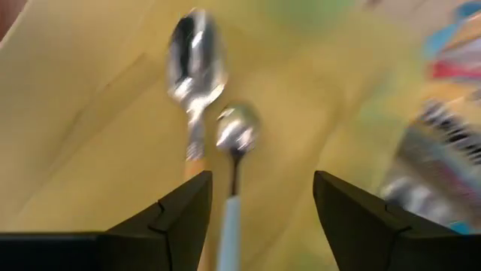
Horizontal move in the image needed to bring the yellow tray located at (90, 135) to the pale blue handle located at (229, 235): right.
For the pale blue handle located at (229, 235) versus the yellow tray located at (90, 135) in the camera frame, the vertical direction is down.
